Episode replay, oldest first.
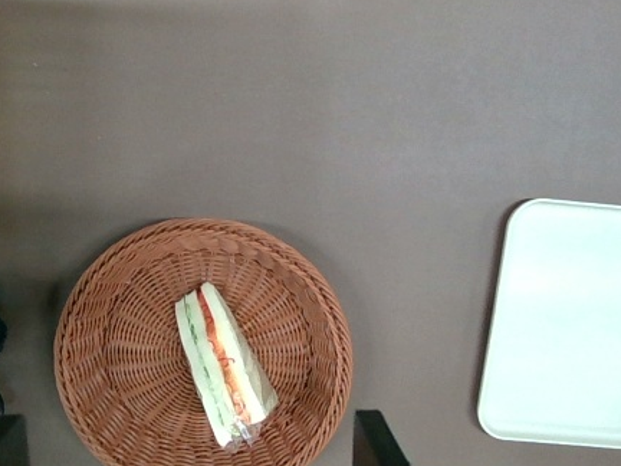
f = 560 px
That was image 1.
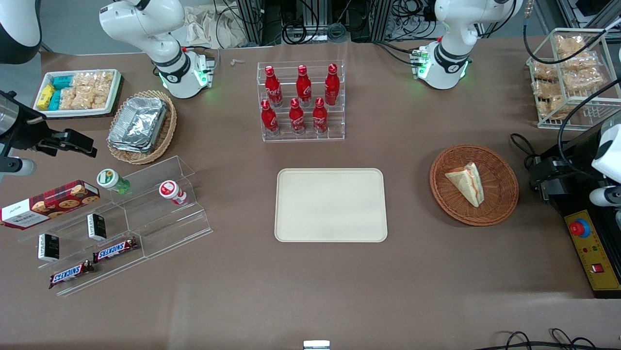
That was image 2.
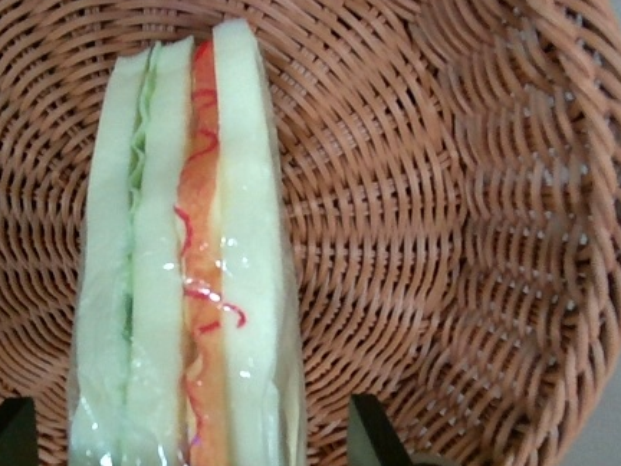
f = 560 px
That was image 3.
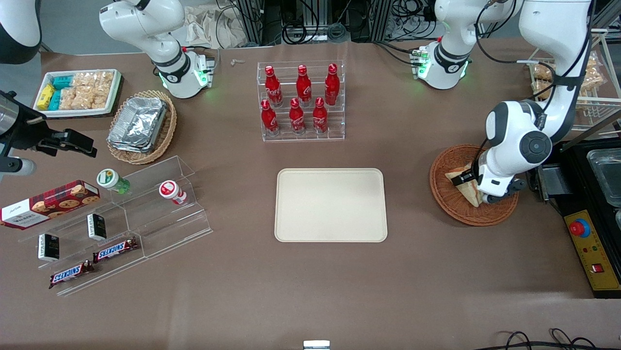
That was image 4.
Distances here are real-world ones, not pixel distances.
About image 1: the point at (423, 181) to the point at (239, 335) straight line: 0.244 m
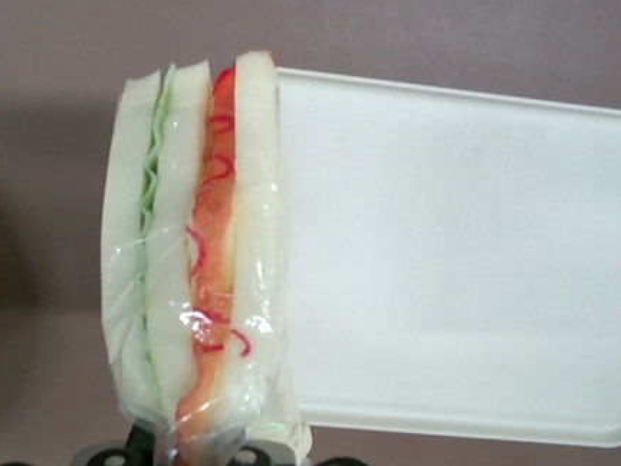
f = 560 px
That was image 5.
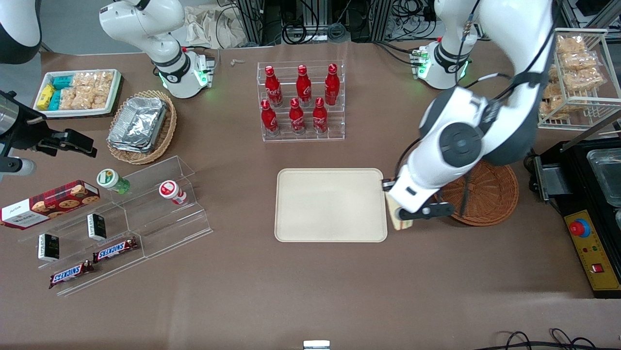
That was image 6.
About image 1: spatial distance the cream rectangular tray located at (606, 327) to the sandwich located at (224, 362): 0.412 m
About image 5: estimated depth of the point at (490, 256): 0.426 m
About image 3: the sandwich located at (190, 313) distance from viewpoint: 0.122 m
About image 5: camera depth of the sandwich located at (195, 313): 0.126 m
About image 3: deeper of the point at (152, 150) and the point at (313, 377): the point at (313, 377)
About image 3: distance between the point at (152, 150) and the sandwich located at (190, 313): 0.045 m
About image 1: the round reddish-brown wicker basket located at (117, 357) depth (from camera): 0.573 m
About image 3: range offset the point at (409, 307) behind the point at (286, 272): 0.073 m
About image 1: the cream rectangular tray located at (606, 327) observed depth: 0.622 m
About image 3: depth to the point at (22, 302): 0.215 m
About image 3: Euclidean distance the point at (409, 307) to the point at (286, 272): 0.086 m
